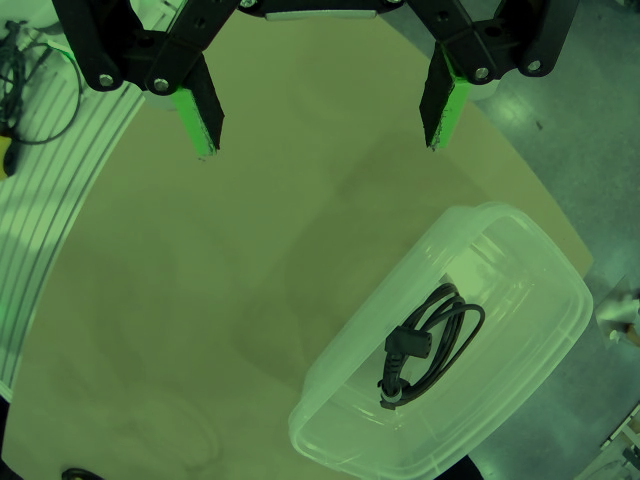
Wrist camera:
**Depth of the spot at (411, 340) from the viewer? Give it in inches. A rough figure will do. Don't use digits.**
Twelve inches

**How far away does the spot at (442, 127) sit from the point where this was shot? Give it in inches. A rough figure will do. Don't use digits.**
Five inches

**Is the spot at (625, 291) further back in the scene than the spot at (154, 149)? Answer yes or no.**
Yes

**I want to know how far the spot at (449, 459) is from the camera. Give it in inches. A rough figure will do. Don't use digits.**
Fourteen inches

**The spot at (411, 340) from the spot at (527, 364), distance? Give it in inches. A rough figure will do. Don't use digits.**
Seven inches

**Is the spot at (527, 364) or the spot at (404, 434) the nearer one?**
The spot at (527, 364)

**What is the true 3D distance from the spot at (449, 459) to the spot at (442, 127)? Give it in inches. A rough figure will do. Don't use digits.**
Sixteen inches

